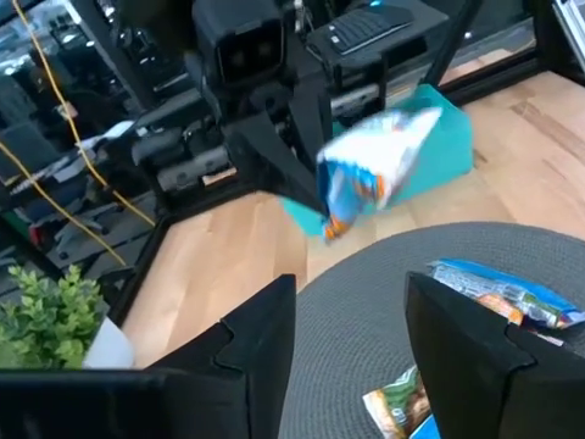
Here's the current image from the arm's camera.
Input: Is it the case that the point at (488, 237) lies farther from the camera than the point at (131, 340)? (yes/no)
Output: no
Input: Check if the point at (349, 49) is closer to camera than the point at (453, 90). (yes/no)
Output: no
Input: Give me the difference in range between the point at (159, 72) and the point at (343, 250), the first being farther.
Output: 57.7 cm
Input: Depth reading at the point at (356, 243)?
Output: 47.9 cm
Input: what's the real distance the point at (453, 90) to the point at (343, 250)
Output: 36.9 cm
